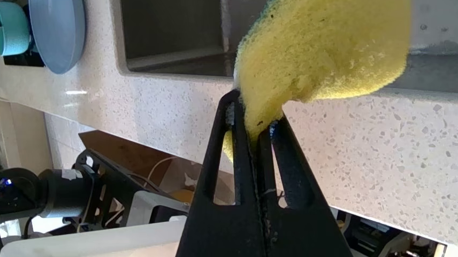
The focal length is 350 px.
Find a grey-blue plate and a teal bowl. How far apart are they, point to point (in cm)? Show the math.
Grey-blue plate: at (56, 2), depth: about 60.4 cm
Teal bowl: at (11, 36), depth: about 68.4 cm
Difference in the image plane: about 13.3 cm
Depth difference = 68.4 - 60.4 = 8.0 cm
Distance = sqrt(difference in the image plane^2 + depth difference^2) = sqrt(13.3^2 + 8.0^2) = 15.5 cm
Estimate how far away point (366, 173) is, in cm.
26.4
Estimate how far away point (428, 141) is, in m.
0.229
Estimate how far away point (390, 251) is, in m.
0.845
